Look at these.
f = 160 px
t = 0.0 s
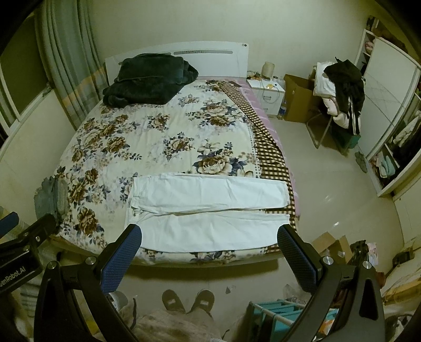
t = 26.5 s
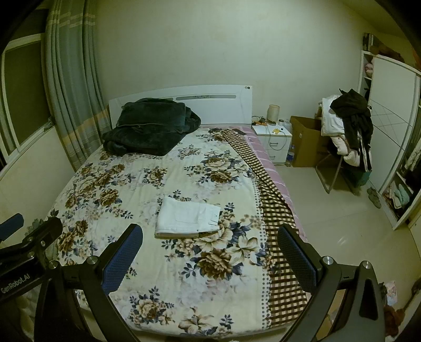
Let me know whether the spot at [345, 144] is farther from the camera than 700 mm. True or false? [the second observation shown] true
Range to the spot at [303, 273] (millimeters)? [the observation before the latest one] 57
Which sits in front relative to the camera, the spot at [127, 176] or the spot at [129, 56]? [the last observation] spot at [127, 176]
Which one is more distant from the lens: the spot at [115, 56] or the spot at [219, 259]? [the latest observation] spot at [115, 56]
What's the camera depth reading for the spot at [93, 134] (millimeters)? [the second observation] 1502
